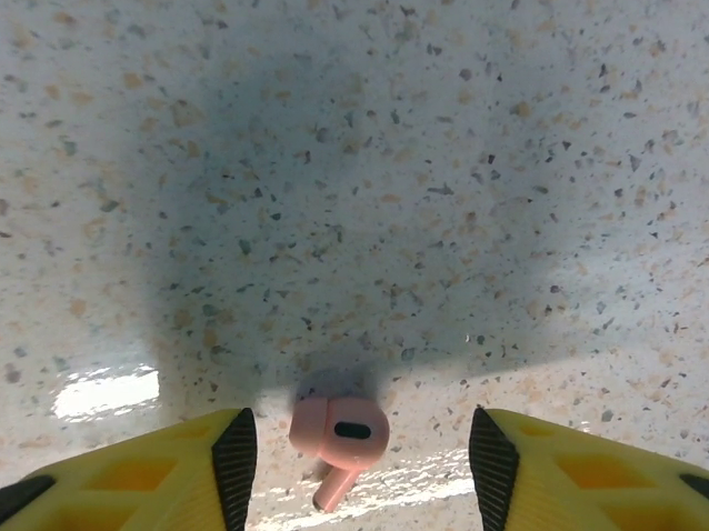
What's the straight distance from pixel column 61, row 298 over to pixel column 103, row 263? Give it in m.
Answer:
0.011
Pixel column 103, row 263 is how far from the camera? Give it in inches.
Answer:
3.3
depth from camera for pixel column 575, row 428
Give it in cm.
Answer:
11.6
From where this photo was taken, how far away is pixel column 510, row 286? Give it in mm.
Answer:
100
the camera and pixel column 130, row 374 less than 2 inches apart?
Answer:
No
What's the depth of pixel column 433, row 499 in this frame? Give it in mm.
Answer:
116
